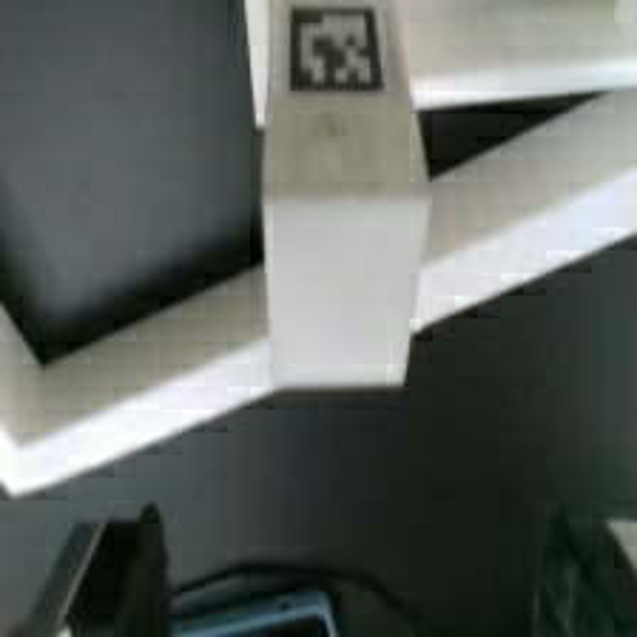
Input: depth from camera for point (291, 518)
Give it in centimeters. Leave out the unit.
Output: 32.6
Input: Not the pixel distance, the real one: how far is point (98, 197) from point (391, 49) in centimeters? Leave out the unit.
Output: 15.8
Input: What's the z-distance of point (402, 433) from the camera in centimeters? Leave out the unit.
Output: 29.0
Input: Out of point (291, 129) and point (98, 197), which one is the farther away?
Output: point (98, 197)
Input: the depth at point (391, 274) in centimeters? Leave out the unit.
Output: 8.8
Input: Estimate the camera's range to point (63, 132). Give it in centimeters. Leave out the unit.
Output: 19.2
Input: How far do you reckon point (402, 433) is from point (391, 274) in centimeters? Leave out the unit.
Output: 21.2
